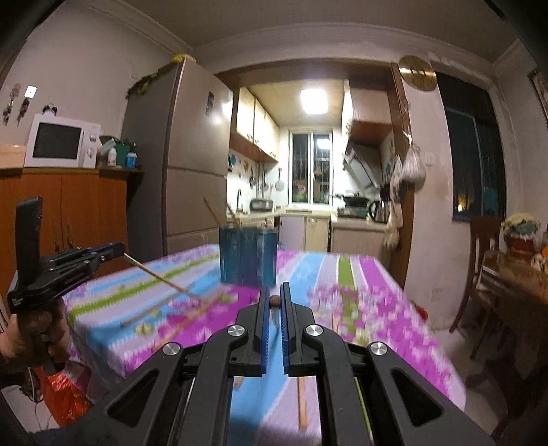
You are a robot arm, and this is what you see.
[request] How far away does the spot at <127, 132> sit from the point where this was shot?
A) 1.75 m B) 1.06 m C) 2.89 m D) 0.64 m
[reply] B
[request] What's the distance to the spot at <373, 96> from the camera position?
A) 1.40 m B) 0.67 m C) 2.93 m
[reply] A
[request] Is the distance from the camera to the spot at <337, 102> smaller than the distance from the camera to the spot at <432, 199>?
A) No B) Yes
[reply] A
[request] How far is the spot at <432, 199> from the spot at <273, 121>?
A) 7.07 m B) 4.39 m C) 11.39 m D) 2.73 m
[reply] D
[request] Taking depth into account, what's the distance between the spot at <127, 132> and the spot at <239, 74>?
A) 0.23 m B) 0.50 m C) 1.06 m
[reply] C
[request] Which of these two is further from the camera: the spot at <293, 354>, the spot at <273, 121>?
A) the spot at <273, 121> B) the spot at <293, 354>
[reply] A
